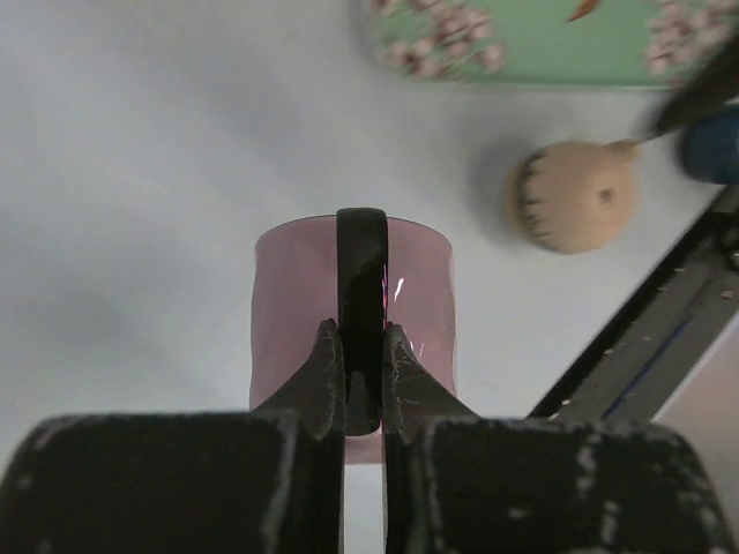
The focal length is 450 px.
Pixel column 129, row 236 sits 13.2 inches from the camera.
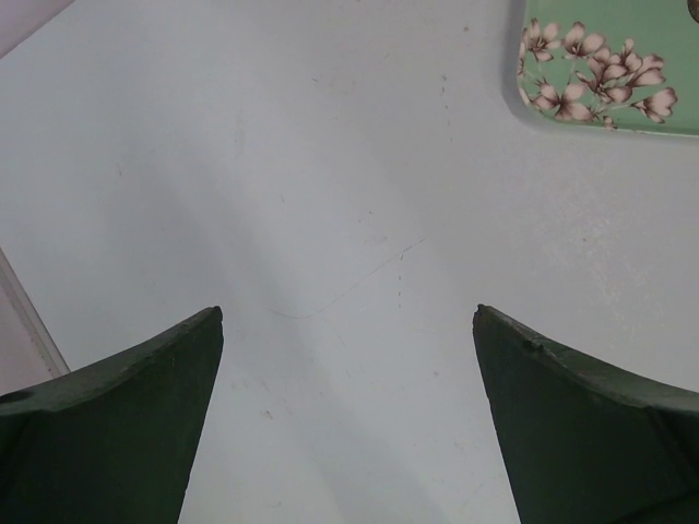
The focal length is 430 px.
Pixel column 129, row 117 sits 16.9 inches from the camera.
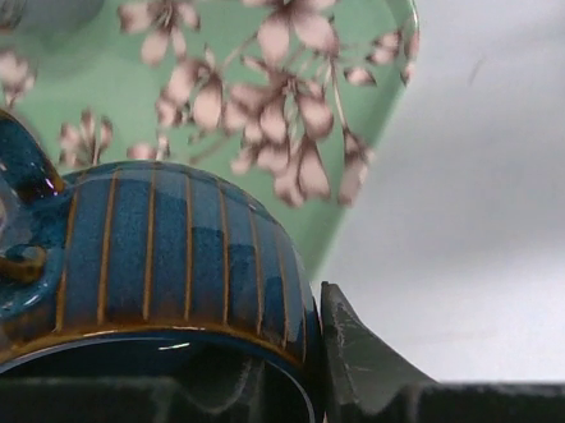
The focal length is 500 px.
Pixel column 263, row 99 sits 11.3 inches from the camera.
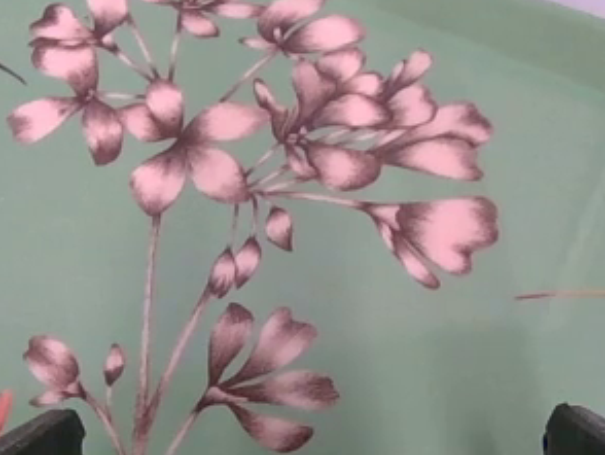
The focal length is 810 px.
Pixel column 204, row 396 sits 8.3 inches from the camera.
